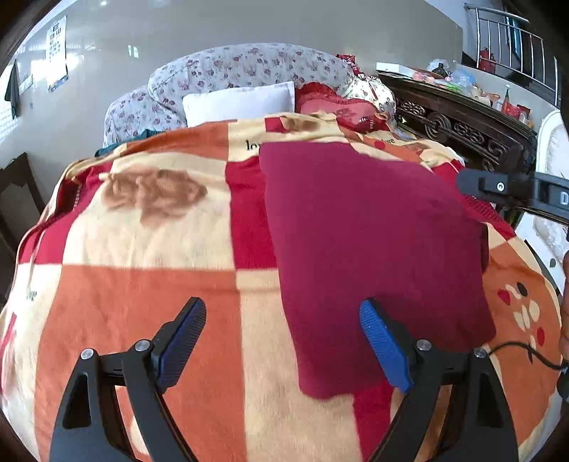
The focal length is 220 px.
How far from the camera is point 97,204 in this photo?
0.809ft

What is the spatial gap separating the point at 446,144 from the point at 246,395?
3.968ft

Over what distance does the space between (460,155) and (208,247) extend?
3.777 feet

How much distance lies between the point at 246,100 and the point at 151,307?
0.698 meters

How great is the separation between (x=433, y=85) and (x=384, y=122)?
1.548ft

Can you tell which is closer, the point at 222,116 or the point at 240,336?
the point at 240,336

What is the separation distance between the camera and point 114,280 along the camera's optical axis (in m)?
0.184

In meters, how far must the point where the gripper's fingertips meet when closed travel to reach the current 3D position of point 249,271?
0.078

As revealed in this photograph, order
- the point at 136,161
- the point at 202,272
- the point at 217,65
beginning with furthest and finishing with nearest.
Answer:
the point at 217,65 > the point at 136,161 > the point at 202,272

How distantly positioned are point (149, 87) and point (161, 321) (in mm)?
913

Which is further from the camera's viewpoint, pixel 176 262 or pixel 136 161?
pixel 136 161

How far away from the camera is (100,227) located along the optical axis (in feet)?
0.684

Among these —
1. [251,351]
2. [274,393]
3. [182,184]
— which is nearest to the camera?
[274,393]

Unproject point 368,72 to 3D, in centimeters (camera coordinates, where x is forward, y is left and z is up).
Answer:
(100.2, -53.5, 105.4)

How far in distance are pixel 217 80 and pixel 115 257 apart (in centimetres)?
76.3

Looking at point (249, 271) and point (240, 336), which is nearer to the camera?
point (240, 336)

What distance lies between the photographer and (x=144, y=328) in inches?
6.47

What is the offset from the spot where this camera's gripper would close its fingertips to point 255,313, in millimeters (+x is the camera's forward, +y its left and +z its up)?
(51, 24, -30)

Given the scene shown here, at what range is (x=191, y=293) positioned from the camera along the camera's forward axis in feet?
0.616

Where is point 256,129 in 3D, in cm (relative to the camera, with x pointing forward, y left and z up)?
(42.3, 5.8, 23.5)

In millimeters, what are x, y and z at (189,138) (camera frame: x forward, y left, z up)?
(400, 199, 216)

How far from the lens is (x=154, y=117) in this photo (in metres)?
0.627

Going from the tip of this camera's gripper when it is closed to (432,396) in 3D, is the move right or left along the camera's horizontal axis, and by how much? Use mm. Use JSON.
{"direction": "right", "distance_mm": 46}

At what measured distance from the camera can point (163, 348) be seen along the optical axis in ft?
0.218

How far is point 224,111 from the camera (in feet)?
2.023

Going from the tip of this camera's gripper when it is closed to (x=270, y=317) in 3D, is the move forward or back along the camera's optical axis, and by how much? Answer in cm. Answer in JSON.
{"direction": "forward", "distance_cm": 4.9}

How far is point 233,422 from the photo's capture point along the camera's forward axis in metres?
0.119
